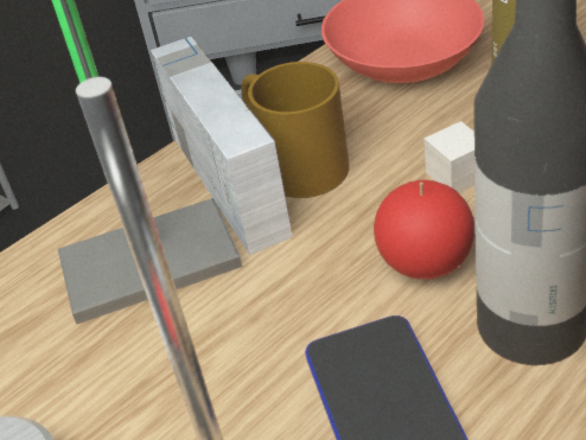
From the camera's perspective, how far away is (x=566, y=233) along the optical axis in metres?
0.530

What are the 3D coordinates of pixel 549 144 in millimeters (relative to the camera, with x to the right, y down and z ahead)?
(136, -40, 485)

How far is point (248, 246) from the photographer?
0.717 meters

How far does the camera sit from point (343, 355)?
62.9 cm

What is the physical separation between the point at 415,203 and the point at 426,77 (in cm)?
22.9

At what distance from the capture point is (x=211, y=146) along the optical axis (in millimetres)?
696

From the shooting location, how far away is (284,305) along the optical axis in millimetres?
681

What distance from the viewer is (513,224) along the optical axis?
53.2 cm

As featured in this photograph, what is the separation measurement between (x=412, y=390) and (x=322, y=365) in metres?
0.064

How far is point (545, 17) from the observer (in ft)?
1.504

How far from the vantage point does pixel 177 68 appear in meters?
0.755

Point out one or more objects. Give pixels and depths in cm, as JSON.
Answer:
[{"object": "bottle", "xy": [540, 155], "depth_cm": 49.1}, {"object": "bowl", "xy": [402, 31], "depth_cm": 92.2}]

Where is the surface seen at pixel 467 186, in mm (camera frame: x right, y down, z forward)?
(141, -27, 745)

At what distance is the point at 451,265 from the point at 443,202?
45 mm
